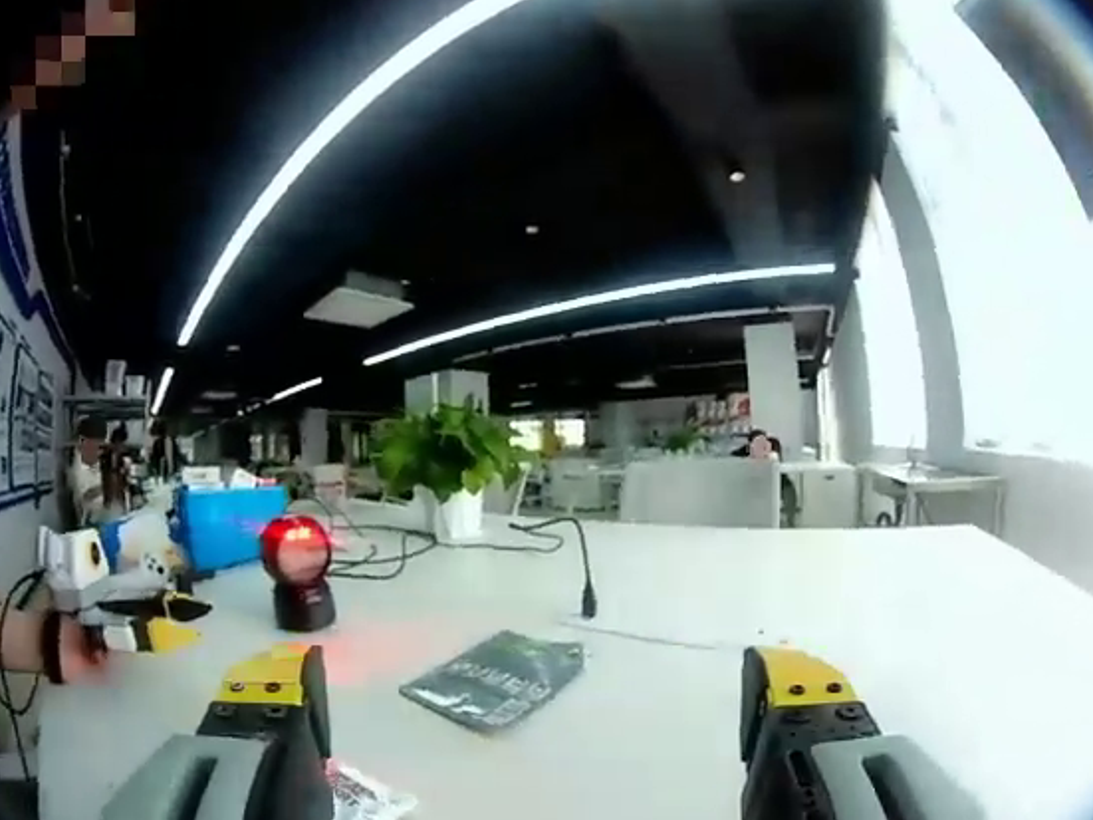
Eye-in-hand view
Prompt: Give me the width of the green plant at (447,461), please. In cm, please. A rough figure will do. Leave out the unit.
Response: 20

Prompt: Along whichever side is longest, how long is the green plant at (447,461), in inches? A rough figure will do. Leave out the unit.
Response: 12

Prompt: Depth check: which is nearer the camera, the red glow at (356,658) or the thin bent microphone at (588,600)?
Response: red glow

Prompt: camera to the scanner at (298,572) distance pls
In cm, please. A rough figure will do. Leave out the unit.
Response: 41

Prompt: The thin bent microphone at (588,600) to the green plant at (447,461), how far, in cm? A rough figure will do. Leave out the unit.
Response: 52

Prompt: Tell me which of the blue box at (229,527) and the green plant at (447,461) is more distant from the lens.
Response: green plant

